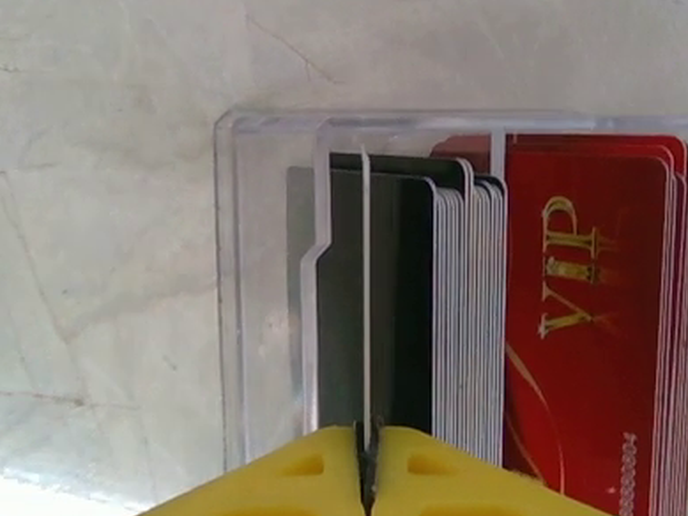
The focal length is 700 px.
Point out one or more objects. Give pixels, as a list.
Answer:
- clear box (262,310)

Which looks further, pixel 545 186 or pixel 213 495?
pixel 545 186

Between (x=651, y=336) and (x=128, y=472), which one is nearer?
(x=651, y=336)

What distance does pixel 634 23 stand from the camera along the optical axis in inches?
7.27

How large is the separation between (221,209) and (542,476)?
0.094 metres

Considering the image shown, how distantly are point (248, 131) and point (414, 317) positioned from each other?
68 mm

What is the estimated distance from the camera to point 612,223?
0.421 feet

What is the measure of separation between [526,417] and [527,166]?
0.167 feet

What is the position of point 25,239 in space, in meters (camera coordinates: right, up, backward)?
(-0.075, 0.005, -0.164)

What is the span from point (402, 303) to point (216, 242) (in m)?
0.062

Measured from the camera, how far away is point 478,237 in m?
0.127

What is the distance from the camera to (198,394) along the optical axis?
179 mm

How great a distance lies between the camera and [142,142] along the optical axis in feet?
0.540

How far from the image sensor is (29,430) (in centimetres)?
17.2

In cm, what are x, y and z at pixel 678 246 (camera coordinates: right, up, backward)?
(6.0, 0.2, -12.4)

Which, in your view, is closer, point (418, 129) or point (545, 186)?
point (545, 186)

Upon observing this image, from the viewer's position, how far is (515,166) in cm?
13.6

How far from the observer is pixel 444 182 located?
0.124m
